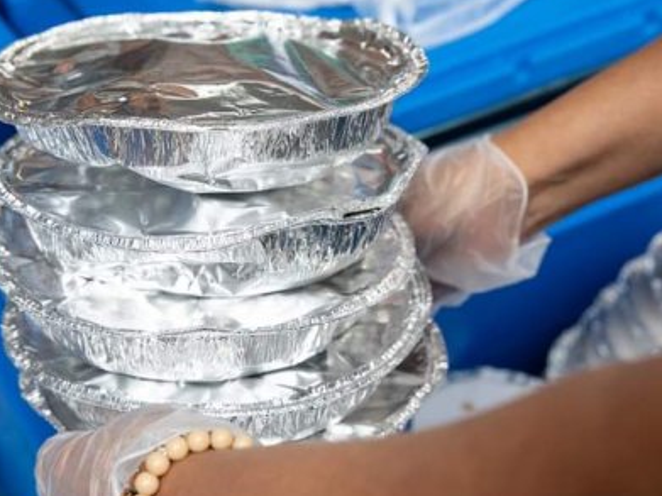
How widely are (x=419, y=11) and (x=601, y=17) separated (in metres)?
0.19

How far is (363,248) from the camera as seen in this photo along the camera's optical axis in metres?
0.65

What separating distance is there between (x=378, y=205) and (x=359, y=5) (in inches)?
19.6

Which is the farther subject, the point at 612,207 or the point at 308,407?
the point at 612,207

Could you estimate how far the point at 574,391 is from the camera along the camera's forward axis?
359mm

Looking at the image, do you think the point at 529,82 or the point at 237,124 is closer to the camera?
the point at 237,124

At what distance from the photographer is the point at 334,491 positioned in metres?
0.43

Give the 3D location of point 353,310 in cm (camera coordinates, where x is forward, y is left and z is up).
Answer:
(63, -1, -4)

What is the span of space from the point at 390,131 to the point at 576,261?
40 cm

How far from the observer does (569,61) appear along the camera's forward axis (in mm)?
1090

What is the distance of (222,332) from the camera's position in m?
0.60

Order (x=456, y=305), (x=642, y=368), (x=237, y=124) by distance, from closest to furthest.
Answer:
(x=642, y=368) → (x=237, y=124) → (x=456, y=305)

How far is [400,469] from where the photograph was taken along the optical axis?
408 mm

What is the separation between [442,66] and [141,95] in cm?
47

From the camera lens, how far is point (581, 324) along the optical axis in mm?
1067

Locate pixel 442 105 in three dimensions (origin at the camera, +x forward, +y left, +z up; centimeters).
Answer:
(103, -11, 14)

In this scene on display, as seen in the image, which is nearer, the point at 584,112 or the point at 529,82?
the point at 584,112

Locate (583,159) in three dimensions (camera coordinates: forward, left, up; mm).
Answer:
(826, -195, 68)

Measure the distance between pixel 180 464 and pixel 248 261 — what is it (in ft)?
0.43

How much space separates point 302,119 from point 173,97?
89 millimetres

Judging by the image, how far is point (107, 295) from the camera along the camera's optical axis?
0.63m

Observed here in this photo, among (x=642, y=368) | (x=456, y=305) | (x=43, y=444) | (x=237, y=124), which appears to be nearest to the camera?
(x=642, y=368)

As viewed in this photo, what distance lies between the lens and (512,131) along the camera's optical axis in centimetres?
84
